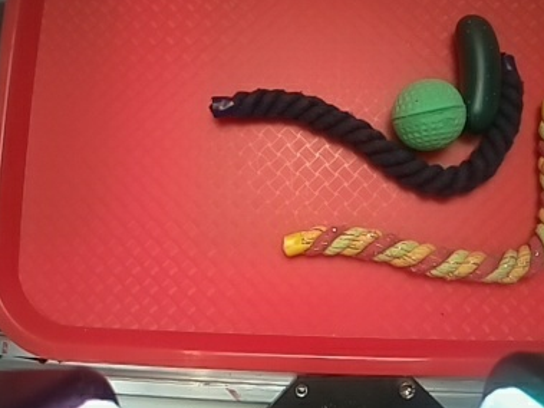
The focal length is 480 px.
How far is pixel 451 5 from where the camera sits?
0.30 m

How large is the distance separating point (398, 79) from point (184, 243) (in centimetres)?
16.8

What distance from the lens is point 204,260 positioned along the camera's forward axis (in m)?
0.29

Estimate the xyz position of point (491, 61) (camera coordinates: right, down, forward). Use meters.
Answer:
(0.128, -0.084, 0.271)

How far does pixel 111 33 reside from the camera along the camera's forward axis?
0.32m

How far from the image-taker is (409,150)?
0.28 meters

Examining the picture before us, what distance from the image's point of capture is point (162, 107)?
308 millimetres

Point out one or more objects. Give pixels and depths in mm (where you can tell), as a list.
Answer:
- pink-yellow-green rope (427, 256)
- red tray (138, 164): 304 mm
- blue rope (346, 130)
- green ball (429, 115): 257 mm

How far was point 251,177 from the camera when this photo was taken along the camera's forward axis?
0.970 ft

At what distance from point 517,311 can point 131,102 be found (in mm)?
272

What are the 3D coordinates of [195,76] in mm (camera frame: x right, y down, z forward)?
(-49, -82, 309)

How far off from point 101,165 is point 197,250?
8.4cm

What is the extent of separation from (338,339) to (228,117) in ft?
0.49

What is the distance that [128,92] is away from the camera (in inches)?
12.25

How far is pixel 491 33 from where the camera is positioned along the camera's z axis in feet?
0.91
